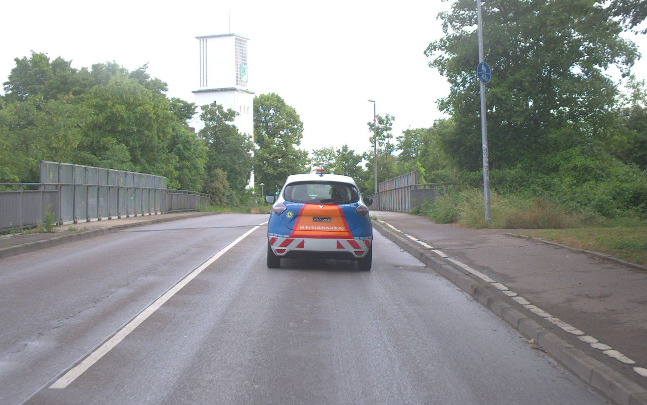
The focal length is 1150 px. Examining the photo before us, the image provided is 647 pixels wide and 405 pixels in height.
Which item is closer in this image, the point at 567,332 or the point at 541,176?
the point at 567,332

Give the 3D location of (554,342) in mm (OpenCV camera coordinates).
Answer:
(2004, 1229, 9941)

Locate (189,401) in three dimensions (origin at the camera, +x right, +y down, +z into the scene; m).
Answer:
(-0.90, 1.37, 7.82)

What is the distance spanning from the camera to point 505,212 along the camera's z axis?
32.4 metres

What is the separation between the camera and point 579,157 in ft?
127

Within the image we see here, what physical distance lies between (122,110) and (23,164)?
27.1ft

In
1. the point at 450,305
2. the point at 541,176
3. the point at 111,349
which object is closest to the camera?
the point at 111,349

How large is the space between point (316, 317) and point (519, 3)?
30.9m

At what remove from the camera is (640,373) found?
8.18m

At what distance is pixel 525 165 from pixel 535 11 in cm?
580

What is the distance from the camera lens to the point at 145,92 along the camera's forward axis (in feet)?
209

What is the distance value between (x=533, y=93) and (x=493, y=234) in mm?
13179

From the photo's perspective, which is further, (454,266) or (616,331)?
(454,266)

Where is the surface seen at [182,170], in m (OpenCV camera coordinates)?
(-7.86, -1.59, 65.57)

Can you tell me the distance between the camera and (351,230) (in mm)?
17718

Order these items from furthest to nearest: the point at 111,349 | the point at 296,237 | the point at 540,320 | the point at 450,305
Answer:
the point at 296,237, the point at 450,305, the point at 540,320, the point at 111,349

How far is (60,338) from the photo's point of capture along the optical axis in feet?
35.1

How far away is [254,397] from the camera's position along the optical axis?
26.2 ft

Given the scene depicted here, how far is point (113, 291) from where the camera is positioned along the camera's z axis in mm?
14710

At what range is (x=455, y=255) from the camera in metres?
20.5

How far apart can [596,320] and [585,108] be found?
3194cm

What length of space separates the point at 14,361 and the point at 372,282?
27.1ft

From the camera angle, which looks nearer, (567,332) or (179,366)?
(179,366)
